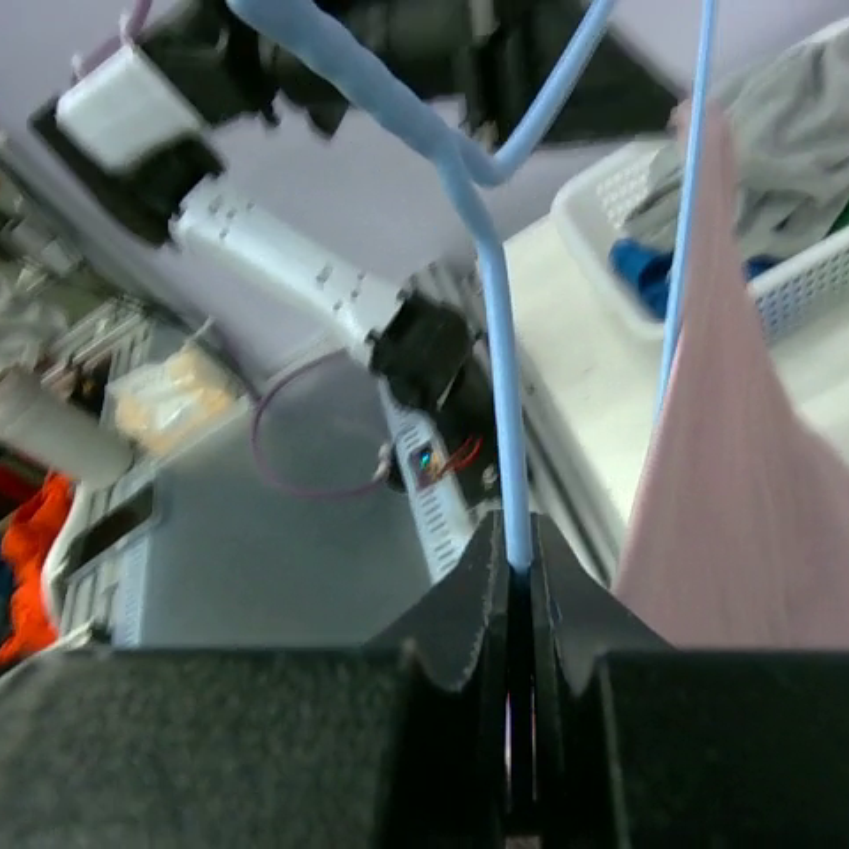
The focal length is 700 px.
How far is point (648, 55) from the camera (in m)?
0.82
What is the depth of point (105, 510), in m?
0.90
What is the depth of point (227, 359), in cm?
87.3
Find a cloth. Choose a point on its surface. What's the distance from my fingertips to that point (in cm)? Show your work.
Where the fingertips would meet: pixel (520, 522), depth ≈ 14.9 cm
Cloth: pixel (36, 522), depth ≈ 103.5 cm
Ahead = object depth - fingertip depth = 103.5 - 14.9 = 88.6 cm
Right of the fingertips ≈ -74.3 cm
Down from the fingertips ≈ 11.8 cm
Distance = √(ahead² + right² + down²) = √(88.6² + (-74.3)² + 11.8²) = 116.2 cm
